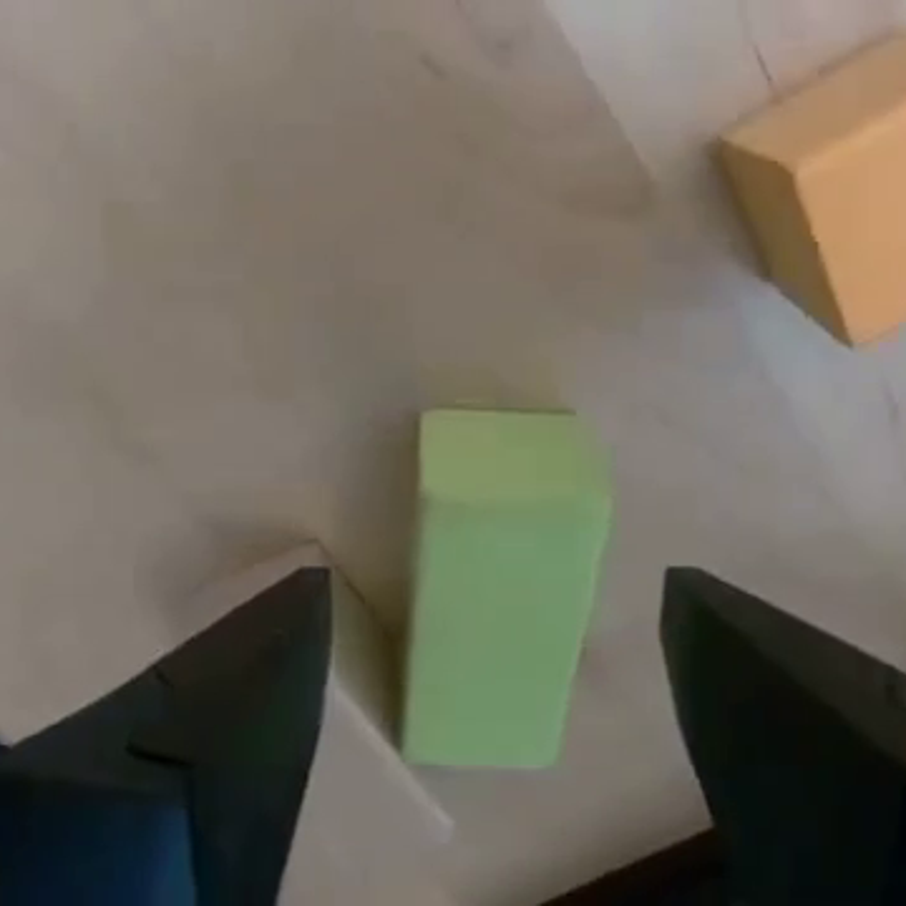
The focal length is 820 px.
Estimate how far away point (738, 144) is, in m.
0.118
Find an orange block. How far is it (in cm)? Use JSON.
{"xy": [899, 167], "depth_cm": 10.1}
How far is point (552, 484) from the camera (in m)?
0.128
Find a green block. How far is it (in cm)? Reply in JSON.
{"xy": [512, 464], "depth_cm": 13.3}
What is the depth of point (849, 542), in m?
0.163
